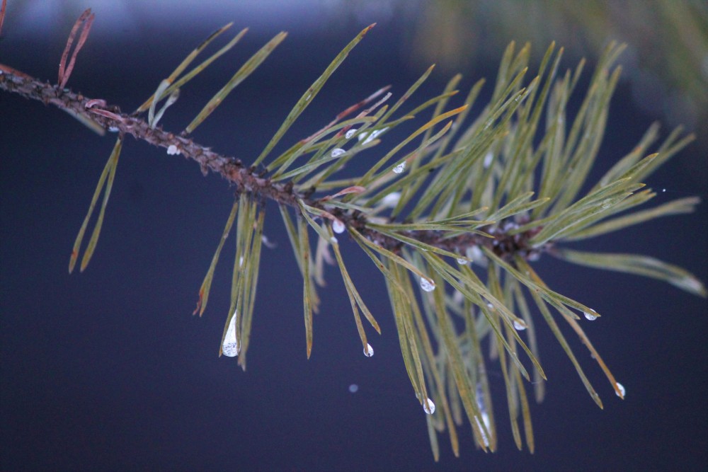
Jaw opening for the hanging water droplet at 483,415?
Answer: 0.4 cm.
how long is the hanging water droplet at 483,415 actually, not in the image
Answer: 1.7 cm.
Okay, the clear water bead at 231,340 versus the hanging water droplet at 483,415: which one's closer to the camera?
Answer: The clear water bead.
